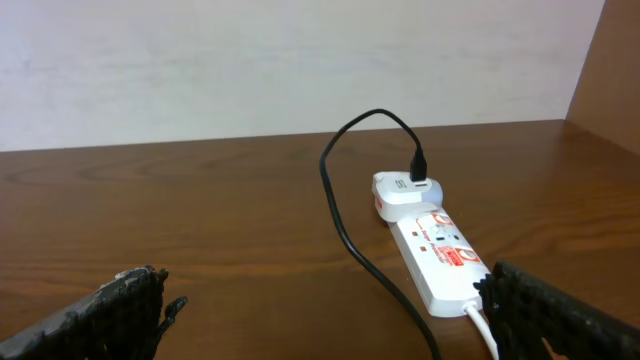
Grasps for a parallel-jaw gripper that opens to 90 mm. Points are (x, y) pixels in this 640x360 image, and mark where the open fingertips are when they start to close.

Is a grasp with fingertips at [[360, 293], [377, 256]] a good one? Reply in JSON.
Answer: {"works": true}

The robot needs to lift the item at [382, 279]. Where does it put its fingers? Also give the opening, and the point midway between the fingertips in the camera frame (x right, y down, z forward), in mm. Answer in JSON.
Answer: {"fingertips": [[359, 293], [379, 257]], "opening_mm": 51, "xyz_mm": [51, 92, 312]}

